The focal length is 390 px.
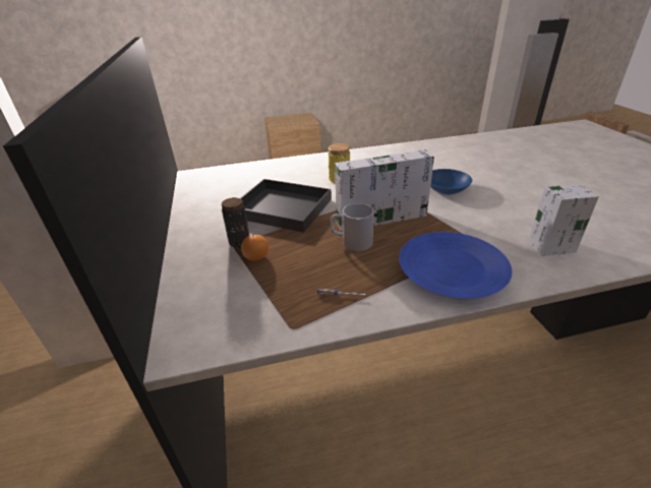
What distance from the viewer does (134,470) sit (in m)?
1.51

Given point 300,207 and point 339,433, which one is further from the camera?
point 339,433

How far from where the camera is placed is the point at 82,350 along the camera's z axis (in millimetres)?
1899

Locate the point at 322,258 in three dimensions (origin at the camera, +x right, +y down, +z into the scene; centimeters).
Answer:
(-0.7, 3.9, 103.6)

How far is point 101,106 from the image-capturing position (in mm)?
769

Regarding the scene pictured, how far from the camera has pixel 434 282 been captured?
0.93 m

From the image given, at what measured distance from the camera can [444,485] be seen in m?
1.43

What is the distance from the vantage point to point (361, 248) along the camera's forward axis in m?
1.05

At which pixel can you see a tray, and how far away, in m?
(285, 203), 1.283 m

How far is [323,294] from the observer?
915 millimetres

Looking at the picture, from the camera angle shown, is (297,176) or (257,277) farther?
(297,176)

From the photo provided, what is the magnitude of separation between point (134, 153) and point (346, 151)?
66.5 centimetres

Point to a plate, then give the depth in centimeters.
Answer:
(456,264), 98.7 centimeters

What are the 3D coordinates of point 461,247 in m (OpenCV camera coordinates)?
(0.361, 0.009, 1.042)

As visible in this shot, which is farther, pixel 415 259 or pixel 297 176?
pixel 297 176

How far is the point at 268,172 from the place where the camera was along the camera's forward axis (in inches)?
59.24

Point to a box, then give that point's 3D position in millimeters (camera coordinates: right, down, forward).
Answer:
(386, 185), at (168, -163, 1092)

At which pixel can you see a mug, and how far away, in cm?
(356, 228), 101.7 cm

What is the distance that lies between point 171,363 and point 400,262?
0.56m

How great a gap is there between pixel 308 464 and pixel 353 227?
1026 millimetres

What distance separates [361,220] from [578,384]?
1447 millimetres
